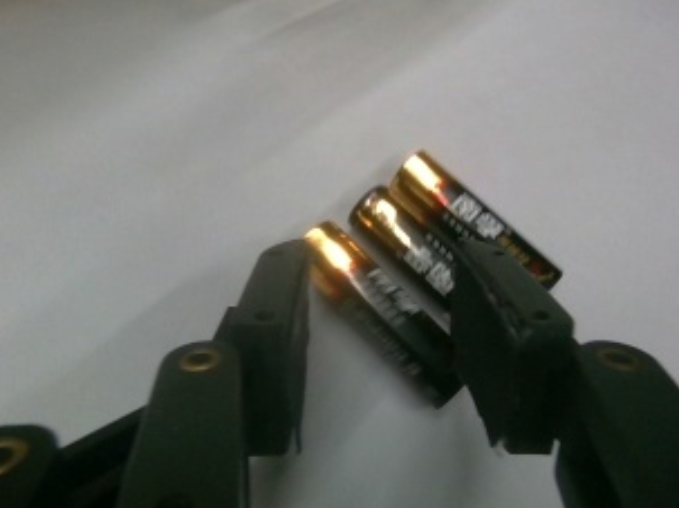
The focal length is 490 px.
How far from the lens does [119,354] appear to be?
0.110 m

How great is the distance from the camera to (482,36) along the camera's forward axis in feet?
0.591

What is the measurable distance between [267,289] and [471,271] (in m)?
0.036

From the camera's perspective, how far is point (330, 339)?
12.0 cm

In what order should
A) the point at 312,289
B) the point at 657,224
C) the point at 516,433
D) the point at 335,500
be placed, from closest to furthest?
the point at 516,433
the point at 335,500
the point at 312,289
the point at 657,224

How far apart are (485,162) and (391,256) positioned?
4.9 centimetres

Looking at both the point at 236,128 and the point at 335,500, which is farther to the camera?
the point at 236,128

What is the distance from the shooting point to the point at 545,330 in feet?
0.229

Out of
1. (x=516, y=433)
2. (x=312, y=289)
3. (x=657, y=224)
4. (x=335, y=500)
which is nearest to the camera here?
(x=516, y=433)

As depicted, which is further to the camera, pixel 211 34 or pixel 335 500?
pixel 211 34

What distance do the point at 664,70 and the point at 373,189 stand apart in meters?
0.141

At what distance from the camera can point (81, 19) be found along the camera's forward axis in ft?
0.502

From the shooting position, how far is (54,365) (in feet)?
0.351

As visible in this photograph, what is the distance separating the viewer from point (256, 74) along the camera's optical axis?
0.505 ft

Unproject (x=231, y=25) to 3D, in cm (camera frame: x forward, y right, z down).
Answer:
(16.2, -3.6, -7.7)

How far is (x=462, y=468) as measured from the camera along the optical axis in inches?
4.40

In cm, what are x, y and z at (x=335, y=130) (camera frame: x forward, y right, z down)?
(14.9, -0.1, -3.8)

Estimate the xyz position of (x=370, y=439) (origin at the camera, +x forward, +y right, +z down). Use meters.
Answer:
(0.111, 0.007, 0.042)

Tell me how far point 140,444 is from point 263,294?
0.105 feet

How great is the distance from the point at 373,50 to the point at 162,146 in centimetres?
8.0

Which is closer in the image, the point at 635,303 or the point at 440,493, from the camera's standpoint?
the point at 440,493

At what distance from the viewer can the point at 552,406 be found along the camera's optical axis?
7.3cm

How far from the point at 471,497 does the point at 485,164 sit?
95 mm
